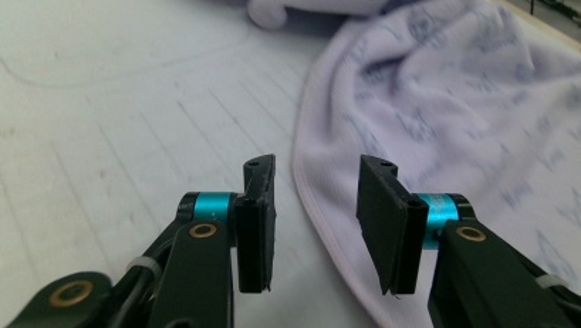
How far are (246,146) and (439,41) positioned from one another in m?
0.16

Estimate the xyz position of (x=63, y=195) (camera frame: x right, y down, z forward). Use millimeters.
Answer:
(-90, 12, 119)

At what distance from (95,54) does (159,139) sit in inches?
2.87

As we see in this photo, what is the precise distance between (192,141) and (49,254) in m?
0.07

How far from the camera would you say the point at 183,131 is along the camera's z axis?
0.499 feet

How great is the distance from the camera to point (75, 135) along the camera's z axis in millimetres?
137

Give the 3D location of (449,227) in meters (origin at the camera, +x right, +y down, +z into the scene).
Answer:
(0.037, 0.015, 0.072)

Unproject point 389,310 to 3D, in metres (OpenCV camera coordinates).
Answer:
(0.039, 0.058, 0.122)

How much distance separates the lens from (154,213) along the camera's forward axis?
123mm

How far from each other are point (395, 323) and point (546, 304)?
7.8 cm

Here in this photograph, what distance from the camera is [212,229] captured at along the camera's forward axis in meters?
0.07

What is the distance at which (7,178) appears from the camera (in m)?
0.12

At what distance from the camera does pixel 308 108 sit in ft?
0.59

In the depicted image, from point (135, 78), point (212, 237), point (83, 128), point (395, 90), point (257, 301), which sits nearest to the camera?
point (212, 237)

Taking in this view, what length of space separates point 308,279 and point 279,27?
0.590 feet

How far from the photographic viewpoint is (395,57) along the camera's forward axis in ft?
0.70

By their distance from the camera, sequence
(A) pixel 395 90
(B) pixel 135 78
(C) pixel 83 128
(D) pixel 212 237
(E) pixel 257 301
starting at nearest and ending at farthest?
1. (D) pixel 212 237
2. (E) pixel 257 301
3. (C) pixel 83 128
4. (B) pixel 135 78
5. (A) pixel 395 90

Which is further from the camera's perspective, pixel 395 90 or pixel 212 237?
pixel 395 90

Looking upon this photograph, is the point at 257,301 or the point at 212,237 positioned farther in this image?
the point at 257,301

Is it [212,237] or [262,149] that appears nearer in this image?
[212,237]

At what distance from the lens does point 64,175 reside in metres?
0.12

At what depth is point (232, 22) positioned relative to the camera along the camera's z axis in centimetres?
22.0

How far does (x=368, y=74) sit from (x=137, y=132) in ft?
0.47
